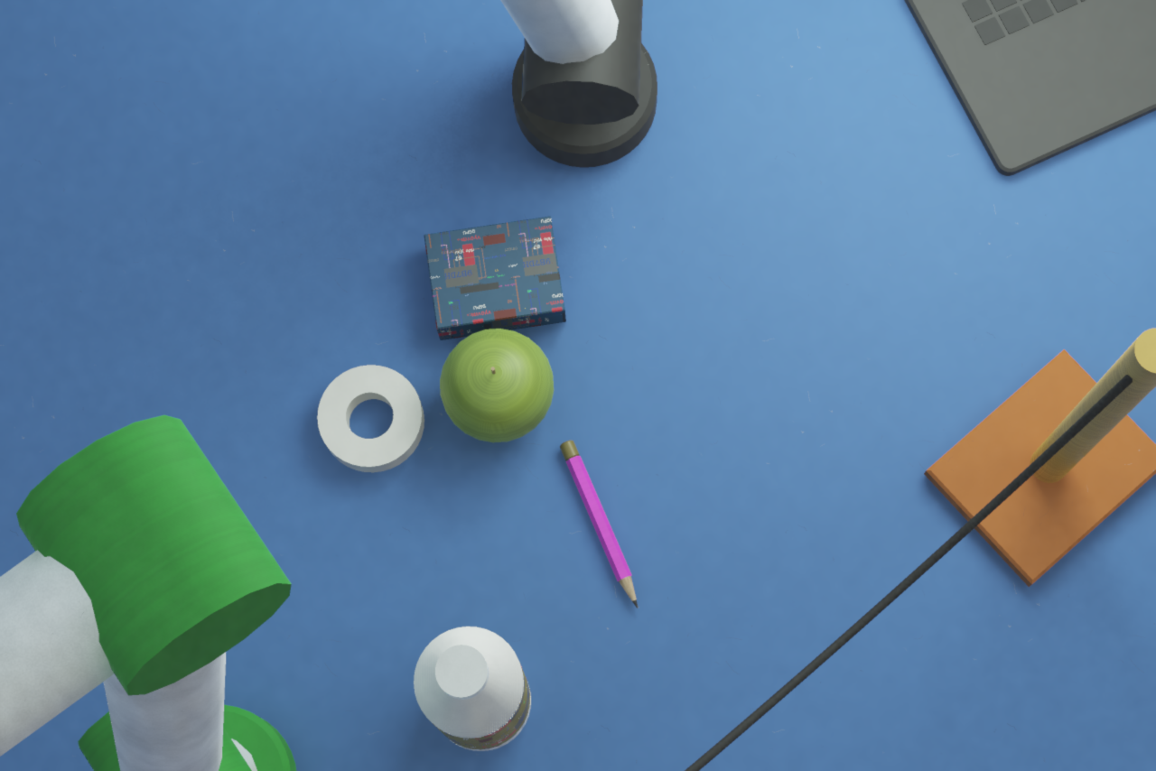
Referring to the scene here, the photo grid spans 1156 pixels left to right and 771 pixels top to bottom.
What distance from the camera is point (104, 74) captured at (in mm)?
1486

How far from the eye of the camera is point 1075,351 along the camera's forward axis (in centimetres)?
142.2

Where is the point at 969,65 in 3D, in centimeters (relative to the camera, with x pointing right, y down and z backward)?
(27.2, -22.3, -146.1)

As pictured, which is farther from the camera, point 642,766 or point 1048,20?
point 1048,20

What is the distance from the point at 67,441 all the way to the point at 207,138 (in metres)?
0.234

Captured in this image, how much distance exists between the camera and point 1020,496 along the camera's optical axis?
1.384 m

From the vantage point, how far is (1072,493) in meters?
1.384

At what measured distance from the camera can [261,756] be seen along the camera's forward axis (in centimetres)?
133.3

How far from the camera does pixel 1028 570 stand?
1.372 meters

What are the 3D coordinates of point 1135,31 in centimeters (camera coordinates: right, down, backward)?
(38.9, -24.7, -146.5)

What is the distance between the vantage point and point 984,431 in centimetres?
139.5

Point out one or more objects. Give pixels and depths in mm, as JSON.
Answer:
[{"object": "bottle", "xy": [472, 688], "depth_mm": 1199}, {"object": "box", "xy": [495, 277], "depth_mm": 1412}]

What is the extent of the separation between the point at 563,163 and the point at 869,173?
212 mm

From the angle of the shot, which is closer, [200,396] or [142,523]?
[142,523]

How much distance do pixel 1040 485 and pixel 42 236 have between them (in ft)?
2.299

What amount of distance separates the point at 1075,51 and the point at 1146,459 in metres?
0.292

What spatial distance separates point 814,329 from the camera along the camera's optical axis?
1430 mm

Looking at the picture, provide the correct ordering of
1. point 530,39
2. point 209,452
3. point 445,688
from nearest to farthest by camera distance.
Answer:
point 445,688, point 530,39, point 209,452
